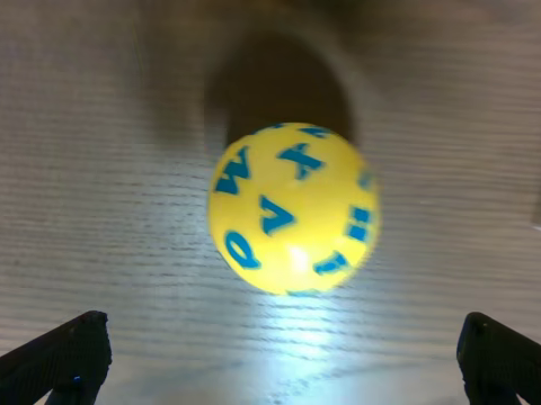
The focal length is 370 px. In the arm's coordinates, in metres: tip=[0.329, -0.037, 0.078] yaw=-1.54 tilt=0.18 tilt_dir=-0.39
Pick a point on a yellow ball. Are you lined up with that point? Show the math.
Yellow ball: pixel (294, 215)
Where the gripper would land: (270, 280)
Gap right in the picture ≈ 0.008 m
Gap up in the picture ≈ 0.024 m
Picture right, in the arm's axes = (cos(yaw), sin(yaw)) = (cos(-1.54), sin(-1.54)) = (0.031, -1.000)
Picture up, in the arm's axes = (-sin(yaw), cos(yaw)) = (1.000, 0.031)
Move = gap right × picture right + gap up × picture up = 0.008 × (0.031, -1.000) + 0.024 × (1.000, 0.031) = (0.024, -0.007) m
Goal = tip + move = (0.329, -0.037) + (0.024, -0.007) = (0.353, -0.044) m
Length of the move = √(0.024² + (-0.007)²) = 0.025 m
Lined up (within 0.02 m)? 0.025 ≥ 0.02, so no
